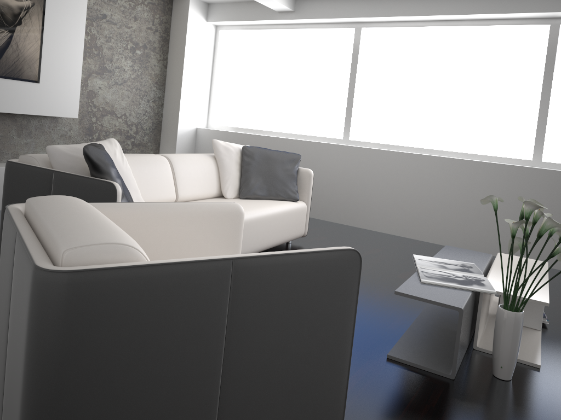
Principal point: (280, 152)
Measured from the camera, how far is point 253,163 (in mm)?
4110

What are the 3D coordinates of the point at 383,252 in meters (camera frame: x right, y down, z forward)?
(0.89, 0.88, 4.20)

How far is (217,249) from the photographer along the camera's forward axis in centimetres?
200

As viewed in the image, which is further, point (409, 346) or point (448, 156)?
point (448, 156)

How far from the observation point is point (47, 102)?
4.56 metres

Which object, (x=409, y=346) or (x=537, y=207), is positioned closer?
(x=537, y=207)

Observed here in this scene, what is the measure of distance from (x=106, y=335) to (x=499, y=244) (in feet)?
5.97

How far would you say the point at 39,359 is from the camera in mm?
1001

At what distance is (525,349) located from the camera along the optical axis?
7.96 ft

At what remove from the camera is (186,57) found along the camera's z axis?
608cm

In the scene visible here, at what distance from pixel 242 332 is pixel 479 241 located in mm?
3896

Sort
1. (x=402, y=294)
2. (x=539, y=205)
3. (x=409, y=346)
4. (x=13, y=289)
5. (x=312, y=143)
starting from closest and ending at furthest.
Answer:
(x=13, y=289), (x=539, y=205), (x=402, y=294), (x=409, y=346), (x=312, y=143)

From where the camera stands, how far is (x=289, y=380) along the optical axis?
53.8 inches

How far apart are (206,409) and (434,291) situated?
136 cm

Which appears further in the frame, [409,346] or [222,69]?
[222,69]

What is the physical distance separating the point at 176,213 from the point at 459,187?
353cm

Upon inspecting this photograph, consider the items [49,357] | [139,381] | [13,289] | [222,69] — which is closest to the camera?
[49,357]

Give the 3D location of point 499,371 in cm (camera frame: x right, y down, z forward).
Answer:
(96, 96, 211)

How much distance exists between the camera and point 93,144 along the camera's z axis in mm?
2425

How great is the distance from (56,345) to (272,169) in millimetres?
3153

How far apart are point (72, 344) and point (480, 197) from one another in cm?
427

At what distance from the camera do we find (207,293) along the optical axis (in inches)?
46.9

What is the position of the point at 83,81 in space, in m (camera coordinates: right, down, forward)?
(-2.12, -0.76, 5.19)
